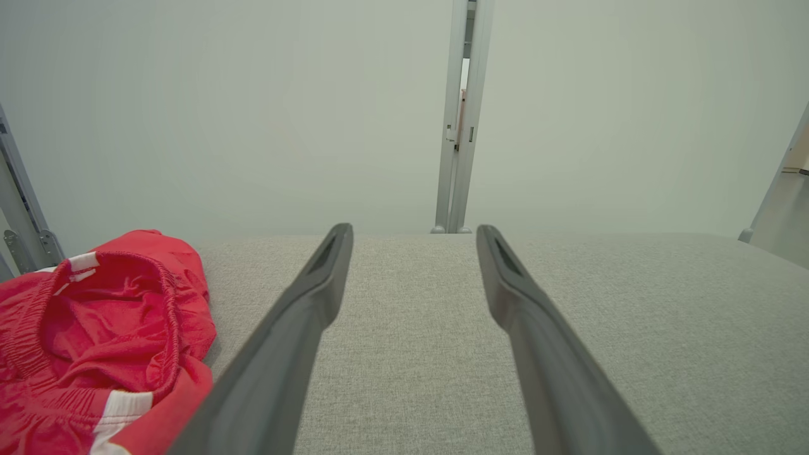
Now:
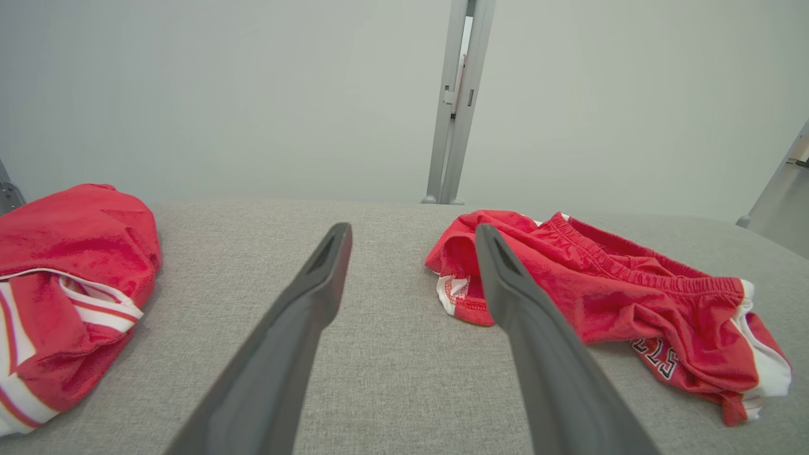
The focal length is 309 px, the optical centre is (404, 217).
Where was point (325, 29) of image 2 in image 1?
[337, 82]
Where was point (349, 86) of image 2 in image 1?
[360, 129]
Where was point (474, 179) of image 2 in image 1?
[480, 207]
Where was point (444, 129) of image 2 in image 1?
[448, 159]
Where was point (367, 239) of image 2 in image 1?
[386, 268]
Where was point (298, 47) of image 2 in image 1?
[313, 98]
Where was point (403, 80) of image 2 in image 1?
[408, 122]
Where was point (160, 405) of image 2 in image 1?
hidden
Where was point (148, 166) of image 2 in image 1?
[177, 210]
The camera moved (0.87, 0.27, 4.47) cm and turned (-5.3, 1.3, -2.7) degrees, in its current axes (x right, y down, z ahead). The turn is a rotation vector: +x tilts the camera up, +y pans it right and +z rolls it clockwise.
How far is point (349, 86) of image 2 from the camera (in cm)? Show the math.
Same point in image 1: (360, 129)
Lens distortion: small
With the camera's turn undone = (360, 129) rotated by (5.3, -1.3, 2.7) degrees = (356, 95)
Parallax in y = 95 − 86 = 9 px, too small to triangulate
Depth by eye ≈ 64.0 cm
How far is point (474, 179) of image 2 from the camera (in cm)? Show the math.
Same point in image 1: (480, 207)
Lens distortion: small
With the camera's turn undone = (480, 207) rotated by (5.3, -1.3, 2.7) degrees = (474, 182)
Parallax in y = 182 − 179 = 3 px, too small to triangulate
Depth by eye ≈ 76.1 cm
